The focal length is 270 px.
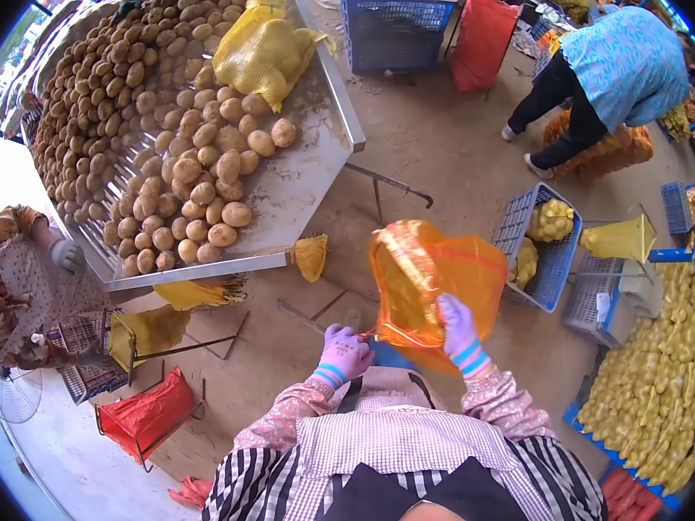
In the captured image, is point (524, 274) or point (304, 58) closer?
point (304, 58)

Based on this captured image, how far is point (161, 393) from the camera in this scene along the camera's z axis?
1012mm

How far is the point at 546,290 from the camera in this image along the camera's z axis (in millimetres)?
1039

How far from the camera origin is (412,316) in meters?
0.627

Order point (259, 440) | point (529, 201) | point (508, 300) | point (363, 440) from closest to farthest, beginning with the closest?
point (363, 440) → point (259, 440) → point (529, 201) → point (508, 300)

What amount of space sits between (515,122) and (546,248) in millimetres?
693

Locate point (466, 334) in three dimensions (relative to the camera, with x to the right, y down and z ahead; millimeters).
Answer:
(194, 121, 396)

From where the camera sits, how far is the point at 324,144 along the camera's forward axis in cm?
51.9

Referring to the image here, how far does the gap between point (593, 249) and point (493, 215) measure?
597 millimetres

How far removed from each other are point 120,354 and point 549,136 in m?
2.365

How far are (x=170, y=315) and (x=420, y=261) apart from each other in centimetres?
95.3

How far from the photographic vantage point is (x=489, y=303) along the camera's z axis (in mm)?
642

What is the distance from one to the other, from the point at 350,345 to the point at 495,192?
1.186m

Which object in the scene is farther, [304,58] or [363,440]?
[304,58]

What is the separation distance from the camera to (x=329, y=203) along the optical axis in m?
1.254

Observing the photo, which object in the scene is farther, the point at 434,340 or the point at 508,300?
the point at 508,300

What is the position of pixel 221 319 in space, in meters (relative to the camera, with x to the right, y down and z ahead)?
(-0.661, 0.305, 1.270)

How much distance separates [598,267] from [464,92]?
1.275 metres

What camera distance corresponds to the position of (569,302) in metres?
1.206

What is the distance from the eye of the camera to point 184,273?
0.482 meters

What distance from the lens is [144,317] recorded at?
735 millimetres

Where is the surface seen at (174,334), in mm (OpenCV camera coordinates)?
(-717, 305, 909)

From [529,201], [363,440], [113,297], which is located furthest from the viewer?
[529,201]
